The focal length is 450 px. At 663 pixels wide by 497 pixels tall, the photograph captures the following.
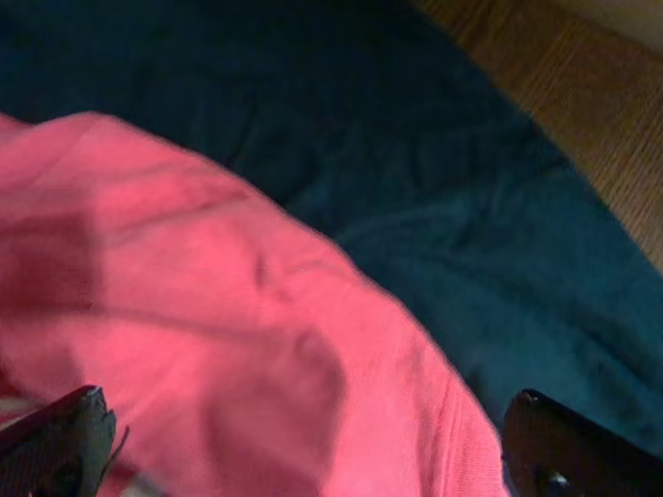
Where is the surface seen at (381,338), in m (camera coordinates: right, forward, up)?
(0.018, 0.167, -0.033)

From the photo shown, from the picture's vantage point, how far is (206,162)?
0.619ft

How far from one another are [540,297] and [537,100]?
9.5 cm

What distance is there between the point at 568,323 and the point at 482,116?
0.298 ft

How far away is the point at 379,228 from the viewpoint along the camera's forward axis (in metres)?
0.18

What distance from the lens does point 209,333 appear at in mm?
163

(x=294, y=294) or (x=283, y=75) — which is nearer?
(x=294, y=294)

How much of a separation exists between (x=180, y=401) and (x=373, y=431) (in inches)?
2.68

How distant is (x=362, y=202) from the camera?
184 mm

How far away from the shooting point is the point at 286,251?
0.17 metres

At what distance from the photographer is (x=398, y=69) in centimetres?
20.4

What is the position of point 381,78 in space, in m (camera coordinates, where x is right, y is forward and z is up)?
(0.022, 0.203, 0.077)

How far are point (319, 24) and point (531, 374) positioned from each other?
0.18 m

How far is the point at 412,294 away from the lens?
0.574 ft

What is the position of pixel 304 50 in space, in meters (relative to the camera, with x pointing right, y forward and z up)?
(-0.013, 0.210, 0.093)

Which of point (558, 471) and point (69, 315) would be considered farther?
point (69, 315)

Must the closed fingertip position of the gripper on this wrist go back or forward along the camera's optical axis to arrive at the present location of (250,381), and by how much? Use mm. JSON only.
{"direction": "forward", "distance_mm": 63}

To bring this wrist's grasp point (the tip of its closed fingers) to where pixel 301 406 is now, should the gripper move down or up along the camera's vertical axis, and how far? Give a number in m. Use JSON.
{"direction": "down", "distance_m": 0.020}

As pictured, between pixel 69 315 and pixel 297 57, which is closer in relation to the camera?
pixel 69 315

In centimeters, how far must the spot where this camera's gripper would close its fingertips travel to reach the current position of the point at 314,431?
6.1

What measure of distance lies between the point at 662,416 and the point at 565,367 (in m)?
0.03

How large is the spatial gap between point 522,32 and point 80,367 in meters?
0.24

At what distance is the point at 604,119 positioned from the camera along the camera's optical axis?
207 millimetres

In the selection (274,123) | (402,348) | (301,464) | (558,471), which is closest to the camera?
(558,471)

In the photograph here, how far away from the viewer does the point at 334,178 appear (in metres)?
0.19

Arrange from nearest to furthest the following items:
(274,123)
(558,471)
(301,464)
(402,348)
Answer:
(558,471) → (301,464) → (402,348) → (274,123)

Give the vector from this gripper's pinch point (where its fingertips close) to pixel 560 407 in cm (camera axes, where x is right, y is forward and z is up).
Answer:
(4.7, -1.2, 0.6)
